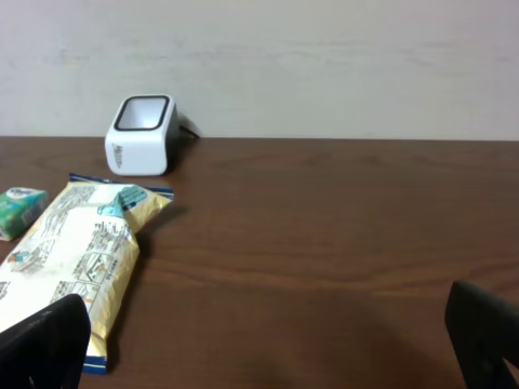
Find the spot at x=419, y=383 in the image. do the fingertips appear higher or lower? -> higher
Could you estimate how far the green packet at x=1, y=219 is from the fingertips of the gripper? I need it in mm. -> about 398 millimeters
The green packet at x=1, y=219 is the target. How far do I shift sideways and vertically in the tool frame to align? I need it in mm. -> left 282 millimeters / down 112 millimeters
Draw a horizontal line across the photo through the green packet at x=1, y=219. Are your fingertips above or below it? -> below
